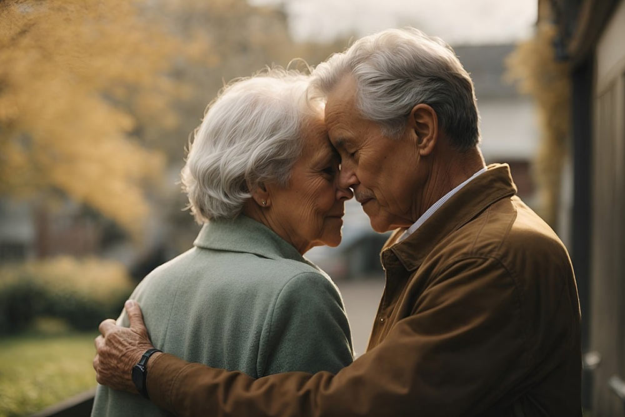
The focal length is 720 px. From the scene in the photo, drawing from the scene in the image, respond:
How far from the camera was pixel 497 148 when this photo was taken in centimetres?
2298

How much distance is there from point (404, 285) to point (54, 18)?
1.28 meters

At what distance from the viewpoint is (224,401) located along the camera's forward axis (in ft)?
6.20

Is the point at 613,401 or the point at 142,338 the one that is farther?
the point at 613,401

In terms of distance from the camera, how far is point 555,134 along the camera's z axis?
9.14 m

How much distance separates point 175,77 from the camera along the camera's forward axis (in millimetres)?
15016

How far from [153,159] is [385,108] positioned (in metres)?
10.7

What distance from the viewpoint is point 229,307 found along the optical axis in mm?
2016

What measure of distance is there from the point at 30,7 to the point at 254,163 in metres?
0.75

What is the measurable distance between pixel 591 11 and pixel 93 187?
7967 millimetres

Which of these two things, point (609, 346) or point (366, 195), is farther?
point (609, 346)

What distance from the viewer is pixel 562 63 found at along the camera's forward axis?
822cm

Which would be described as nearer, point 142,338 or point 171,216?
point 142,338

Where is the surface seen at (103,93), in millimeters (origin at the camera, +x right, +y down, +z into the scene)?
(-3550, -1953, 12289)

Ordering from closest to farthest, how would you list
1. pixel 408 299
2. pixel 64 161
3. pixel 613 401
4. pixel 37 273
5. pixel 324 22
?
pixel 408 299
pixel 613 401
pixel 64 161
pixel 37 273
pixel 324 22

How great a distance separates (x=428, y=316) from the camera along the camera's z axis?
1.79 metres

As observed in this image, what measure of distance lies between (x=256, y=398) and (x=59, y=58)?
135cm

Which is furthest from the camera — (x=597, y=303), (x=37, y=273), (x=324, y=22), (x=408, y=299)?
(x=324, y=22)

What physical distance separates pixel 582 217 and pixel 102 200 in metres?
7.18

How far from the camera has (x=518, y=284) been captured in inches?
69.6

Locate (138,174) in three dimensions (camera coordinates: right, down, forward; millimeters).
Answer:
(-2994, -580, 12445)

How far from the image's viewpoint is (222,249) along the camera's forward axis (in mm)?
2162

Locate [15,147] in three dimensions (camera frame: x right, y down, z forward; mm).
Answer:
(-3956, -815, 9633)
